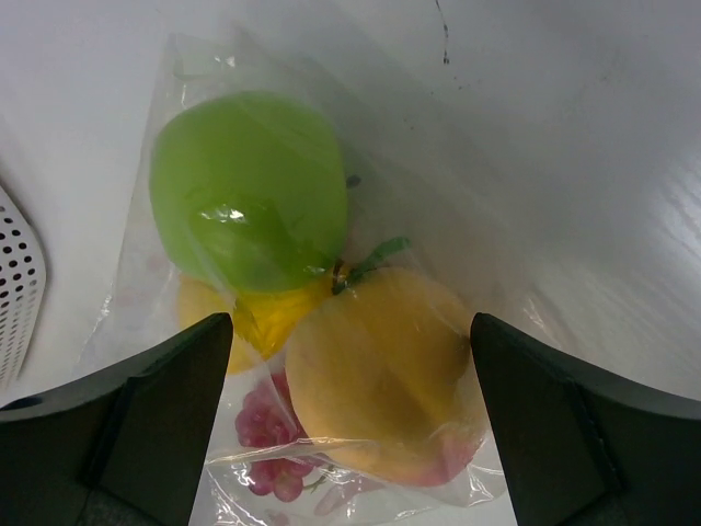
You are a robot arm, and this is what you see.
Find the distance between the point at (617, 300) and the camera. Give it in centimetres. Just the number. 16.1
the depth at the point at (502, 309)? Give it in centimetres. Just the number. 18.5
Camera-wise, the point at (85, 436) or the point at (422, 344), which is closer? point at (85, 436)
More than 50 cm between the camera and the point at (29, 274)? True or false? false
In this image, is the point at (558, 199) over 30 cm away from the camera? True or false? false
